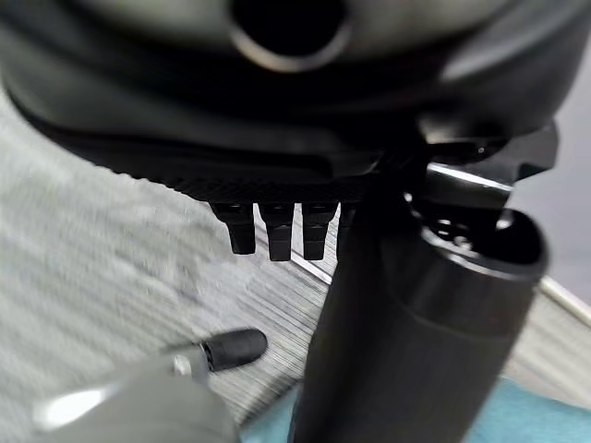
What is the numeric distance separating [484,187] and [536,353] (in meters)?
0.865

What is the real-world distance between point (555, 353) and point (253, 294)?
2.521 ft

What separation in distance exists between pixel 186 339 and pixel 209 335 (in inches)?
1.74

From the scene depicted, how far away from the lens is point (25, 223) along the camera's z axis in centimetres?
52.8

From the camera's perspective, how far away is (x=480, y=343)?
0.068 meters

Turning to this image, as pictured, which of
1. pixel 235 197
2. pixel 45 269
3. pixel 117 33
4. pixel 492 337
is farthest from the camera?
pixel 45 269

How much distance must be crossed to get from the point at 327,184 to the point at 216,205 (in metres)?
0.061

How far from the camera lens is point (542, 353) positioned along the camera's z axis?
69.0 centimetres

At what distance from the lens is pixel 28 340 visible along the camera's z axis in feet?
1.675

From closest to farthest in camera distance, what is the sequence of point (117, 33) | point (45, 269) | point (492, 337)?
point (117, 33), point (492, 337), point (45, 269)

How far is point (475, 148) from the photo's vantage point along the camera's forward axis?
0.064m

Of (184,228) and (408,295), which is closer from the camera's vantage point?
(408,295)

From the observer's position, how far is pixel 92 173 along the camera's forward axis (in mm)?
560

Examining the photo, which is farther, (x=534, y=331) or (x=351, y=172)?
(x=534, y=331)

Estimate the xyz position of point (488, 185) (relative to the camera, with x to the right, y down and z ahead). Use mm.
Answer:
(41, -11, 64)

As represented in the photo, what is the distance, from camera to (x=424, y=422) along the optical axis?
7.8 centimetres

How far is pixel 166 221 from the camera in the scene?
57.7cm

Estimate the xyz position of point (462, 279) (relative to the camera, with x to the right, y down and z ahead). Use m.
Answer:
(0.033, 0.010, 0.061)

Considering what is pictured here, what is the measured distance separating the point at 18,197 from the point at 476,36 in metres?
0.758

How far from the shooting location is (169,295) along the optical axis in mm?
564

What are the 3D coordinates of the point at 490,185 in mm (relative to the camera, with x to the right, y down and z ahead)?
(42, -11, 64)

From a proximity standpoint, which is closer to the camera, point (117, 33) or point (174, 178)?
point (117, 33)

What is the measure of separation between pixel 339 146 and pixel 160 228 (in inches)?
23.63
